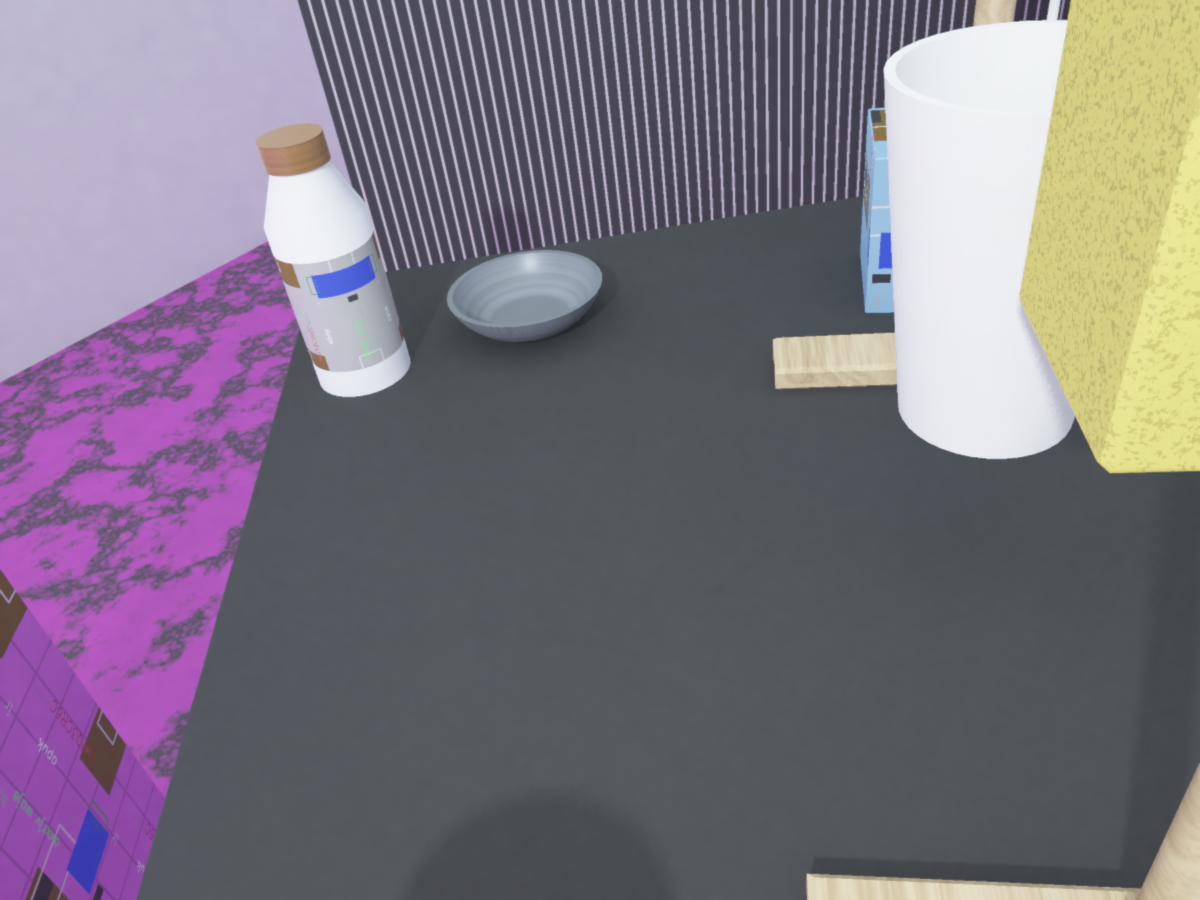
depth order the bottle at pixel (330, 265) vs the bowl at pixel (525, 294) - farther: the bowl
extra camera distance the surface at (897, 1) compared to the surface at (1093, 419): 24 inches
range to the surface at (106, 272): 97 inches
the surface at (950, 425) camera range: 12 inches
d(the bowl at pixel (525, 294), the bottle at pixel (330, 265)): 5 inches
